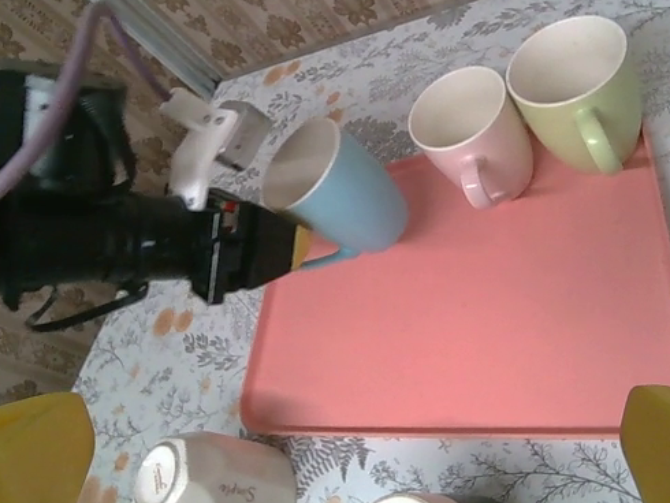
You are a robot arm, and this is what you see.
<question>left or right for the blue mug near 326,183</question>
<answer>Left</answer>
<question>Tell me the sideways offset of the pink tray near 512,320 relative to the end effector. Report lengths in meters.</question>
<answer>Right by 0.124 m</answer>
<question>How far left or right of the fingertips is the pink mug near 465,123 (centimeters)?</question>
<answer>Right by 9.9 cm</answer>
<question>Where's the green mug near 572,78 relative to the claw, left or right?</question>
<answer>Right</answer>
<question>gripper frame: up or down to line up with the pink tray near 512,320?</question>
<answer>Down</answer>
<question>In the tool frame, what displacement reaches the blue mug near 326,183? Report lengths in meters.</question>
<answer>Left by 0.016 m, then down by 0.071 m, then forward by 0.283 m</answer>
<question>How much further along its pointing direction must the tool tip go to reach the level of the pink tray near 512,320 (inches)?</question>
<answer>Roughly 10.3 in</answer>
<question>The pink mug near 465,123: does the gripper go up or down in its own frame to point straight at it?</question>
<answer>Down</answer>
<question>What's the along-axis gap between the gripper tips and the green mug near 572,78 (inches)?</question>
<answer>Roughly 13.5 in</answer>
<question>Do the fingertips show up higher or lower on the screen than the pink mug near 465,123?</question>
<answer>Lower</answer>
